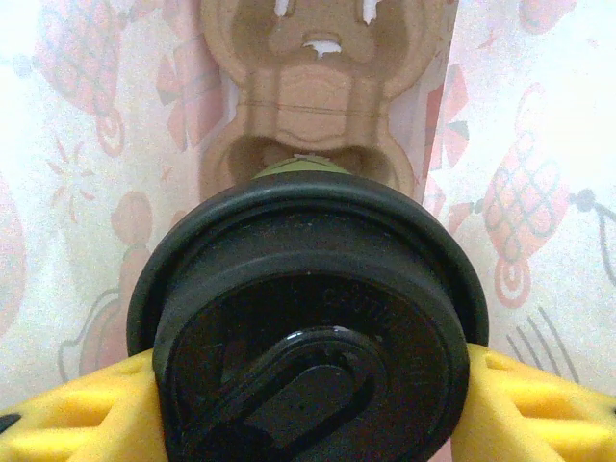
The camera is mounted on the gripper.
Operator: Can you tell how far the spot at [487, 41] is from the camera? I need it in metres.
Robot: approximately 0.135 metres
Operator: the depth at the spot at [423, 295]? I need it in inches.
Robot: approximately 2.9 inches
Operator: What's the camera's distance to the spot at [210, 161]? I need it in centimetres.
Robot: approximately 20.1 centimetres
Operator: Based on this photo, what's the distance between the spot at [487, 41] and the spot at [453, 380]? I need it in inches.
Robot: approximately 4.7 inches
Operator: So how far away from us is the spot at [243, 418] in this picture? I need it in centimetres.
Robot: approximately 8.0 centimetres
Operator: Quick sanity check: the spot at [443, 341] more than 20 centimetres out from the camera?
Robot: no
